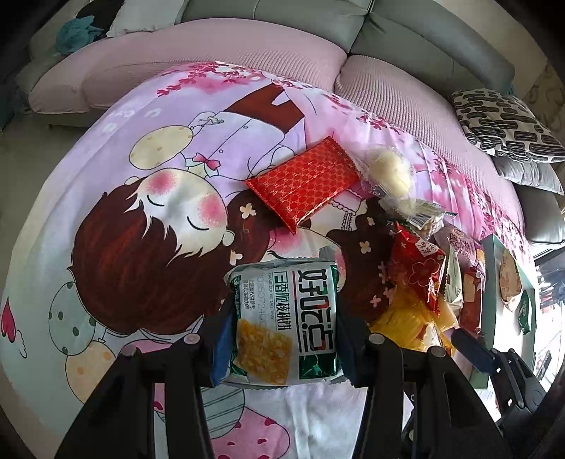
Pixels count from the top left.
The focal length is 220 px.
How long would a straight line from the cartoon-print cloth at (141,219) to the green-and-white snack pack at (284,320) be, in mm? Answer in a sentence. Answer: The distance from the cartoon-print cloth at (141,219) to the green-and-white snack pack at (284,320) is 137 mm.
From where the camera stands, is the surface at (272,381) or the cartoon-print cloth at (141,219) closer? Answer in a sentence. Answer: In the comparison between the surface at (272,381) and the cartoon-print cloth at (141,219), the closer to the camera is the surface at (272,381).
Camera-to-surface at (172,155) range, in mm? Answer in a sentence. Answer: The surface at (172,155) has a depth from the camera of 171 mm.
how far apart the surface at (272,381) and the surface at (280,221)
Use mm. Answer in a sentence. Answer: The direct distance between the surface at (272,381) and the surface at (280,221) works out to 124 mm.
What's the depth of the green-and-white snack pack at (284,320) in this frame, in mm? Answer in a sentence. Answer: The distance from the camera to the green-and-white snack pack at (284,320) is 95 mm.
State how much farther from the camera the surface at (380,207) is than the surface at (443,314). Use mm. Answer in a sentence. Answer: The front-to-back separation from the surface at (443,314) back to the surface at (380,207) is 69 mm.
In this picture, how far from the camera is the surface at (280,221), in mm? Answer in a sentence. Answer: The surface at (280,221) lies at roughly 179 mm from the camera.
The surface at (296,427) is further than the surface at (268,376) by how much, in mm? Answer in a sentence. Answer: The camera's distance to the surface at (296,427) is greater than its distance to the surface at (268,376) by 30 mm.
